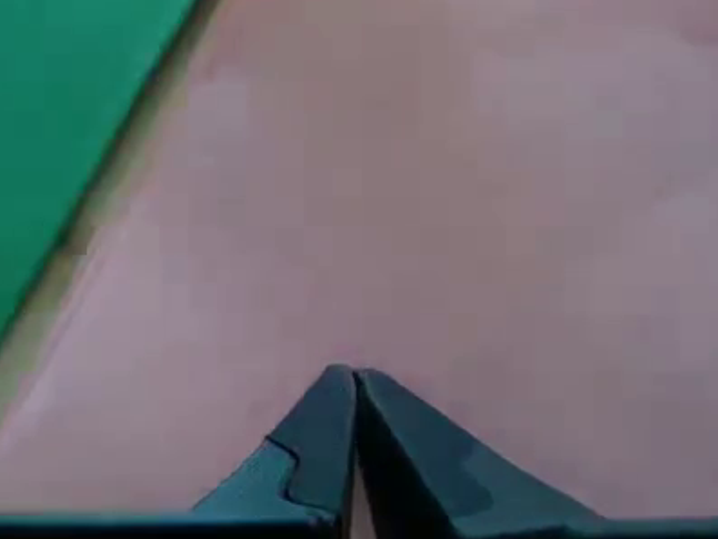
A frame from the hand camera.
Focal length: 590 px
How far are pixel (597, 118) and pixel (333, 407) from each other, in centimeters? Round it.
Roughly 7cm in a straight line.
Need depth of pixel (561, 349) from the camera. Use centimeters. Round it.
It's roughly 10cm from the lens.
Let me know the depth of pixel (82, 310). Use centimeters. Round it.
About 13cm.
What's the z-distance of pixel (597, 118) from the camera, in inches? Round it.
Roughly 4in from the viewpoint.
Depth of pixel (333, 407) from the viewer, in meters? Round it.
Around 0.08m.
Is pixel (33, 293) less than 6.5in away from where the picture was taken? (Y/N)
Y
